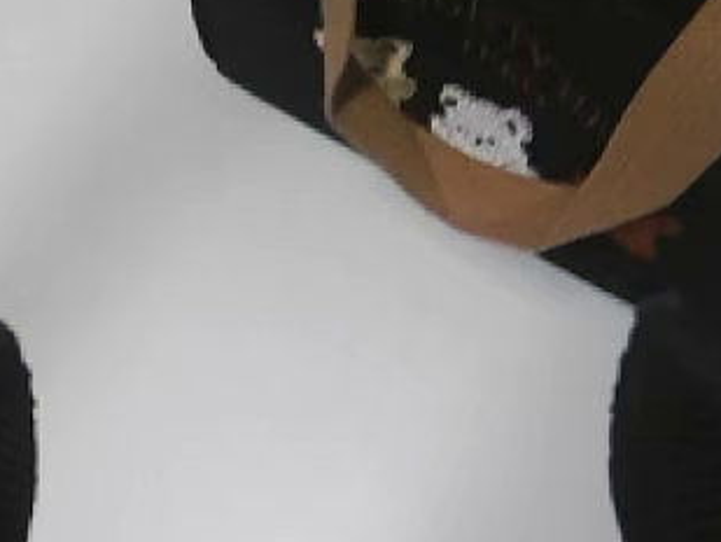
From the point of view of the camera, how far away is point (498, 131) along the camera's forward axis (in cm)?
35.4

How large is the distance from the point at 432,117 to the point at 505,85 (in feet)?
0.126

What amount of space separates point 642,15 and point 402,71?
103 millimetres

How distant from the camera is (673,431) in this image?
4.15 inches

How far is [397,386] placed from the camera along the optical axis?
41.3 cm

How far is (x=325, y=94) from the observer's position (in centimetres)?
37.7

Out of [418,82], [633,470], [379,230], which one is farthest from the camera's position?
[379,230]

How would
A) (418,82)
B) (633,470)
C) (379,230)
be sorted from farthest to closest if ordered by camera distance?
(379,230), (418,82), (633,470)

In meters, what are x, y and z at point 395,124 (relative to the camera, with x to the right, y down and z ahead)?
(0.012, -0.049, 0.383)

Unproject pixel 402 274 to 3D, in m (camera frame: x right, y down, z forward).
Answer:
(0.015, 0.001, 0.422)

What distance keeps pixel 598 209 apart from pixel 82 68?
0.781 ft

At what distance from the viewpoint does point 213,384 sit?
1.393 ft

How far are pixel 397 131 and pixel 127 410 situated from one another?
146 millimetres

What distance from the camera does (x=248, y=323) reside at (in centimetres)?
42.8

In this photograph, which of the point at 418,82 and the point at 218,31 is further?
the point at 218,31

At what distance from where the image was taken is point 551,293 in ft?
1.352

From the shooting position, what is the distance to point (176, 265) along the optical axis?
1.434 ft

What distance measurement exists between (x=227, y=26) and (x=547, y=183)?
0.491ft

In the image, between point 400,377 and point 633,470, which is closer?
point 633,470

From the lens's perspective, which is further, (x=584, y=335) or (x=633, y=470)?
(x=584, y=335)

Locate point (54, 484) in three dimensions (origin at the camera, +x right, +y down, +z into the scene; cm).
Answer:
(-11.1, 7.7, 42.5)

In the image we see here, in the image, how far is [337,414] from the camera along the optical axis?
1.360 feet

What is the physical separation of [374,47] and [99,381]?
166mm
